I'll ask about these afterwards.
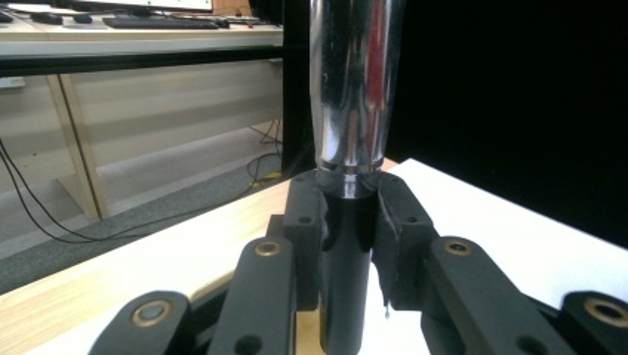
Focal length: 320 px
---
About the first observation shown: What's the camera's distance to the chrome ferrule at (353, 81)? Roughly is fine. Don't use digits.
seven centimetres
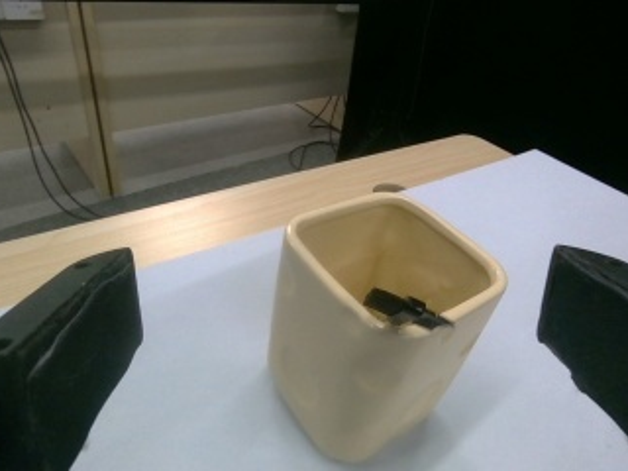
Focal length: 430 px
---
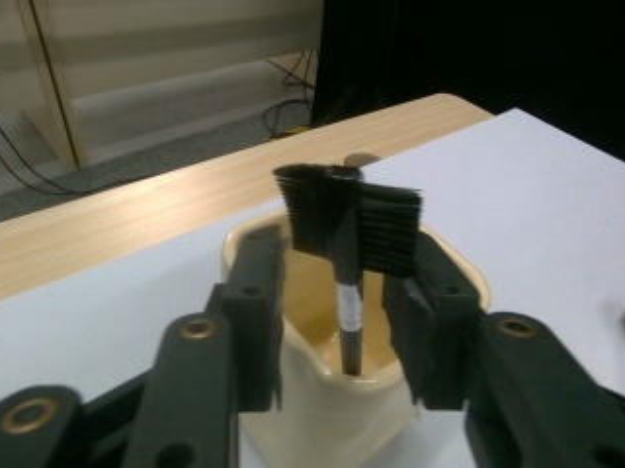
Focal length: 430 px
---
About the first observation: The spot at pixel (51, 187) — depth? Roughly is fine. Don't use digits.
one hundred twenty-eight centimetres
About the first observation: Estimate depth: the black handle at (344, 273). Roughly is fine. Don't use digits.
ten centimetres
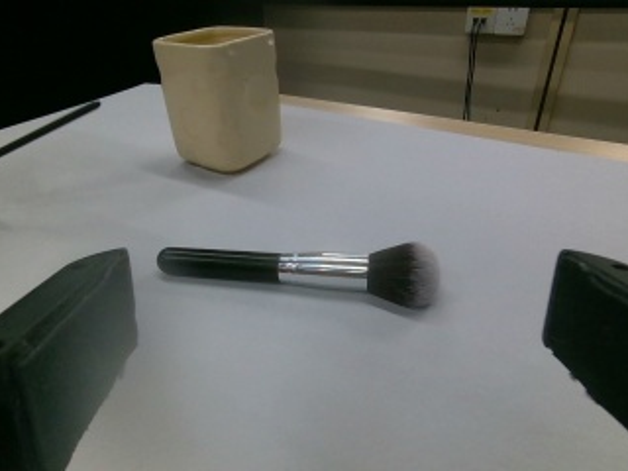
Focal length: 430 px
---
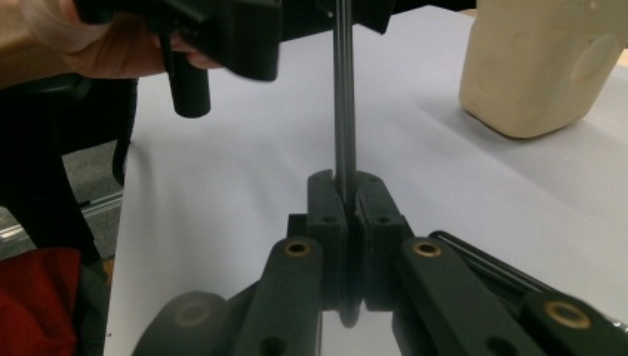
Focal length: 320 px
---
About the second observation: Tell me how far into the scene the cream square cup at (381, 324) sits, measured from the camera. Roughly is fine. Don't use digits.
fifteen centimetres
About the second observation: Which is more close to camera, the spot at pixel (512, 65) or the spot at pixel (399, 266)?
the spot at pixel (399, 266)
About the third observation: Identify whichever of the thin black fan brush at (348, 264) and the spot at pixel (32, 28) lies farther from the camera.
the spot at pixel (32, 28)
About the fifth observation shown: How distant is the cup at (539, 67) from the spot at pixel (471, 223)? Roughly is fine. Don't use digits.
twelve centimetres
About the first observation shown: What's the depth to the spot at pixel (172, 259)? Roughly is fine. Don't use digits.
thirty-six centimetres
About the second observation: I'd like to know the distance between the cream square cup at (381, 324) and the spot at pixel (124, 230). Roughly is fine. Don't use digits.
twenty-nine centimetres
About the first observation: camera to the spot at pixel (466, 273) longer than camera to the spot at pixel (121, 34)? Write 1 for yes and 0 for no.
0
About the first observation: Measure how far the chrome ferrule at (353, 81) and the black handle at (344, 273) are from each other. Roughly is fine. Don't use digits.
six centimetres
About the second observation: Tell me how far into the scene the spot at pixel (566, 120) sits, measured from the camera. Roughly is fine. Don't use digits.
one hundred three centimetres
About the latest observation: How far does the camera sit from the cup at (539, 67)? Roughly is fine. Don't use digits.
twenty-two centimetres
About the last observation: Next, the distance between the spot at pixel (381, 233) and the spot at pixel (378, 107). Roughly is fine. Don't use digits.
twenty-seven centimetres
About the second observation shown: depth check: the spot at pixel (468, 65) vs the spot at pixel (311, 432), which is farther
the spot at pixel (468, 65)
